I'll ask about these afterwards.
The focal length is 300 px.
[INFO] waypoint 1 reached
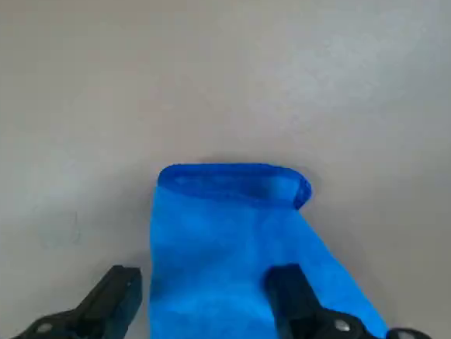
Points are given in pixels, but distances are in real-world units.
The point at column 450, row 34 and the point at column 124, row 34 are 190 millimeters apart.
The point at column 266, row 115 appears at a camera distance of 183 millimeters.
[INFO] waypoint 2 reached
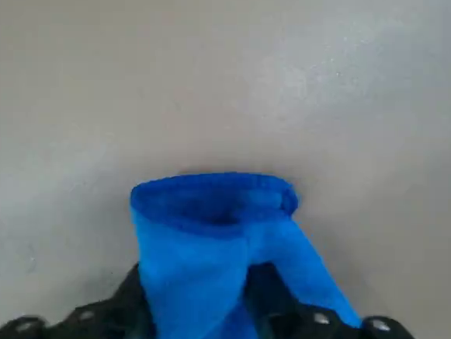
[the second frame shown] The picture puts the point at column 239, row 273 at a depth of 123 millimeters.
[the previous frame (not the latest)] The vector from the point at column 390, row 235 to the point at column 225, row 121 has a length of 124 millimeters.
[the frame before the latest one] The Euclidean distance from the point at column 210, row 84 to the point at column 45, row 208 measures 137 millimeters.
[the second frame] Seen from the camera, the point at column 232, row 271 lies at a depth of 121 millimeters.
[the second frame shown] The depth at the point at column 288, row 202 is 151 millimeters.
